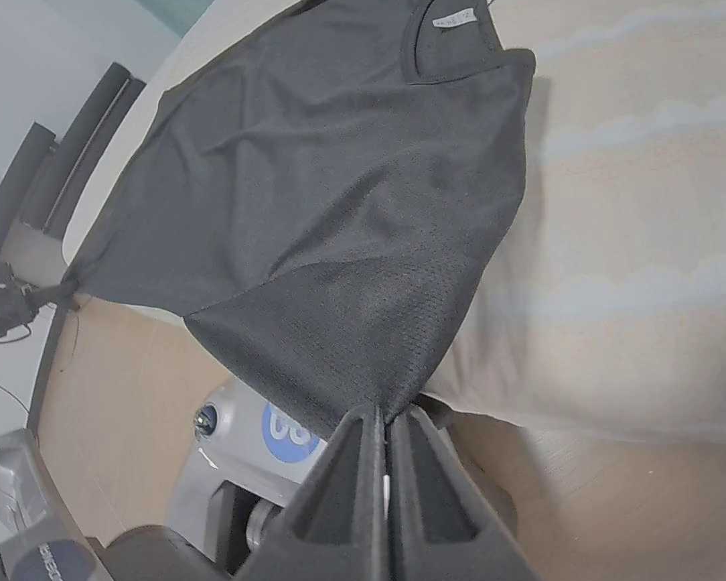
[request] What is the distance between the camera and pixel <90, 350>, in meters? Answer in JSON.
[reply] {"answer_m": 1.633}
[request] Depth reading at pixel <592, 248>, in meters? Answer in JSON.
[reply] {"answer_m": 0.125}
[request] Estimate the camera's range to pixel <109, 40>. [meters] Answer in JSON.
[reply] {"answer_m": 1.613}
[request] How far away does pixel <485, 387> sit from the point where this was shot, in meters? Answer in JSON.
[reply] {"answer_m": 0.156}
